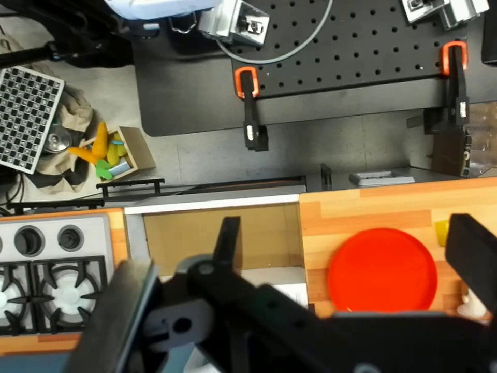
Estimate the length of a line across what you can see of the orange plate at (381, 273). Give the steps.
Actual size ~ 18.3 cm
Edges: (329, 270), (436, 270)
Size in pixels = 436 - 329 = 107 px
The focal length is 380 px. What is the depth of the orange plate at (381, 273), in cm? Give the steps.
Distance from the camera = focal length * actual size / size in pixels = 380 * 18.3 / 107 = 65.0 cm
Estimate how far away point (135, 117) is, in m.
1.283
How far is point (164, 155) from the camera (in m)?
1.309
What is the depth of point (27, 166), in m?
1.181
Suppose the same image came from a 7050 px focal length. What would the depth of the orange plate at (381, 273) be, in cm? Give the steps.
Distance from the camera = focal length * actual size / size in pixels = 7050 * 18.3 / 107 = 1205.7 cm
